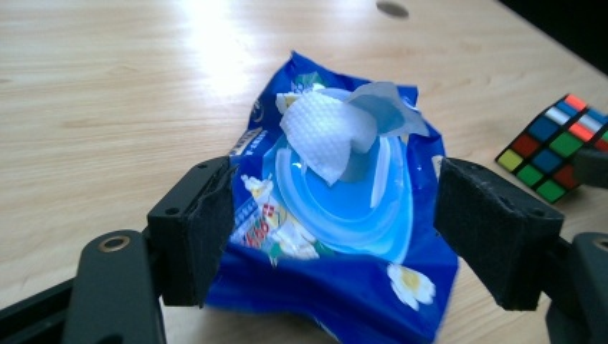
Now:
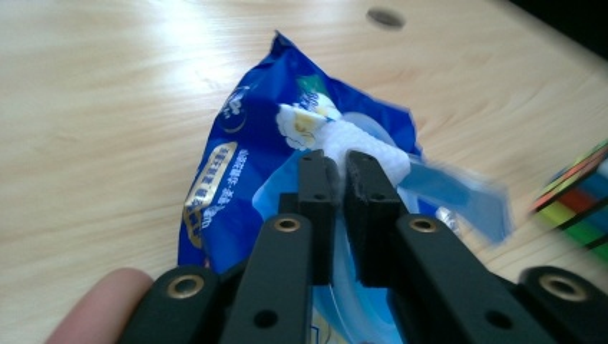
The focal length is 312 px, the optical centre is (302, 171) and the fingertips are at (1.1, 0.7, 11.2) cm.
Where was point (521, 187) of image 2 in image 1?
[488, 142]
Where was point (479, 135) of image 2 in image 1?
[460, 102]
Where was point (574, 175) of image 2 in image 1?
[525, 125]
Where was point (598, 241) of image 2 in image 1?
[539, 182]
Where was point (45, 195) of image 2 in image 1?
[114, 101]
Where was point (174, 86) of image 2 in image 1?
[210, 42]
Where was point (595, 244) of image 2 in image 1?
[537, 185]
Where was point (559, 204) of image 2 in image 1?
[511, 151]
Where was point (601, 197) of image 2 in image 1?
[541, 140]
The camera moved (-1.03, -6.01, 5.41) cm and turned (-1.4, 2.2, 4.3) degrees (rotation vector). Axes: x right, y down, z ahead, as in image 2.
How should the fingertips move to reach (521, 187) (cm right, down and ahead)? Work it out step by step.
In image 1: (488, 142)
Lens distortion: small
Corrected for the turn = (488, 142) rotated by (1.4, -2.2, -4.3) degrees = (470, 122)
Shift in y = 122 - 187 = -65 px
Pixels from centre = 122 - 171 = -49 px
Depth = (focal length * move down - pixels from centre * move ahead) / shift = (312 * (-6.01) - (-49) * 5.41) / (-65) = (-1875.12 - (-265.09)) / (-65) = -1610.03 / (-65) = 24.8 cm
Right of the camera ~ 17.6 cm
Down from the camera ~ 1.3 cm
Offset = (right, down, depth) - fingertips = (17.6, 1.3, 24.8) - (1.1, 0.7, 11.2) = (16.5, 0.6, 13.6) cm
Between the fingers? no
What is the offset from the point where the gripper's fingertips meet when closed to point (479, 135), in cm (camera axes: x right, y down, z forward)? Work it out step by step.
In image 1: (460, 102)
Lens distortion: small
Corrected for the turn = (460, 102) rotated by (1.4, -2.2, -4.3) degrees = (440, 84)
Shift in y = 84 - 135 = -51 px
Pixels from centre = 84 - 171 = -87 px
Depth = (focal length * move down - pixels from centre * move ahead) / shift = (312 * (-6.01) - (-87) * 5.41) / (-51) = (-1875.12 - (-470.67)) / (-51) = -1404.45 / (-51) = 27.5 cm
Right of the camera ~ 15.8 cm
Down from the camera ~ -3.2 cm
Offset = (right, down, depth) - fingertips = (15.8, -3.2, 27.5) - (1.1, 0.7, 11.2) = (14.7, -3.9, 16.3) cm
Between the fingers? no
